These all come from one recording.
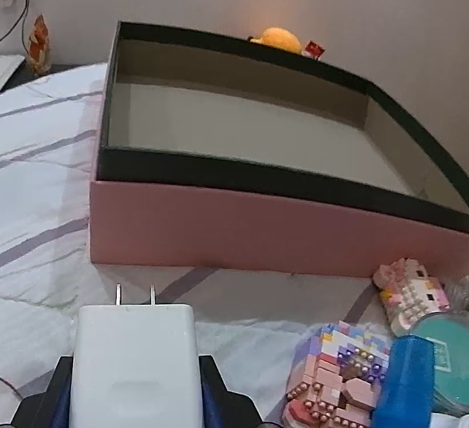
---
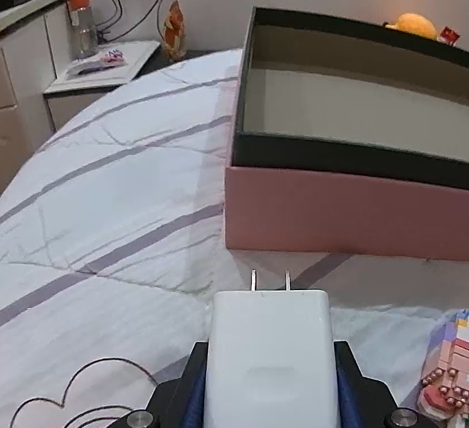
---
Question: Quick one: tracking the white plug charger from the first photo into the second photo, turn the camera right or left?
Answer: right

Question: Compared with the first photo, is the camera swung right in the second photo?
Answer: no

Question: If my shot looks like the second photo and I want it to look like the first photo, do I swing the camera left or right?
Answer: right

